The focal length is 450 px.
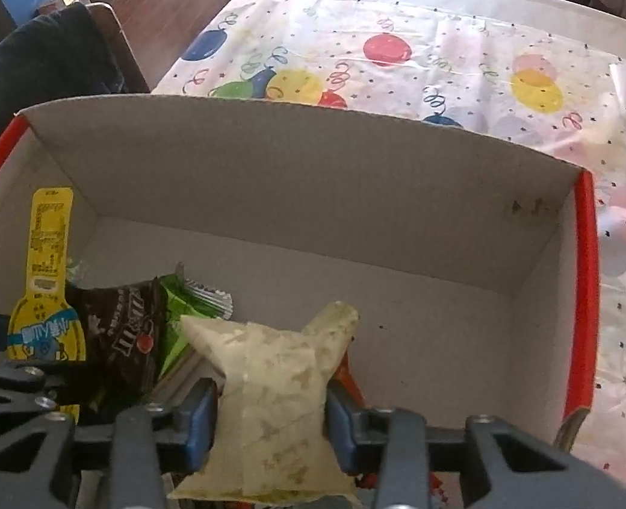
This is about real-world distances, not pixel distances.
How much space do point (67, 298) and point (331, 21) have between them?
33.1 cm

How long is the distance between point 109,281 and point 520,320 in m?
0.235

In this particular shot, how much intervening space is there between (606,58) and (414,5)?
0.194m

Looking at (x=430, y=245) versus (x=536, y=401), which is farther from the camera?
(x=430, y=245)

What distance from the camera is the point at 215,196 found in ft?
0.758

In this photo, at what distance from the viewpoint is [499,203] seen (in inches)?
6.76

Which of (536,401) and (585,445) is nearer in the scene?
(536,401)

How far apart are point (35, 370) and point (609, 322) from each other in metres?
0.279

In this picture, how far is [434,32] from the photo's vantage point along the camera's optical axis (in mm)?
355

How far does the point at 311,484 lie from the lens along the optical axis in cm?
11.5

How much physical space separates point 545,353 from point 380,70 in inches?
10.32

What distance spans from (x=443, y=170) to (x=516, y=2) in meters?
0.354

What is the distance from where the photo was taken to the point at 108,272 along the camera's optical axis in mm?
262

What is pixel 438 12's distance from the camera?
37.2cm

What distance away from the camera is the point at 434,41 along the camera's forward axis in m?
0.347

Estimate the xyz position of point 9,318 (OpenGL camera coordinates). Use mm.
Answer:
(-144, -29, -178)

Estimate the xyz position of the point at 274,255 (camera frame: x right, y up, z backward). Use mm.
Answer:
(-22, 0, -254)

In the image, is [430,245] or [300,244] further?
[300,244]

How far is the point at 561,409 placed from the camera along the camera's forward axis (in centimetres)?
11.1

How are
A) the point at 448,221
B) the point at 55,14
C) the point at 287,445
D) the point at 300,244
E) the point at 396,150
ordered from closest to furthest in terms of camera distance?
the point at 287,445 → the point at 396,150 → the point at 448,221 → the point at 300,244 → the point at 55,14

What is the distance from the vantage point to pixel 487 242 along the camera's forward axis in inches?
7.64

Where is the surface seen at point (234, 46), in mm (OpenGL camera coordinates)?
(-67, 189, -372)

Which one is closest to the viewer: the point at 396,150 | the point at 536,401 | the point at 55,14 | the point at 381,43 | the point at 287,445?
the point at 287,445
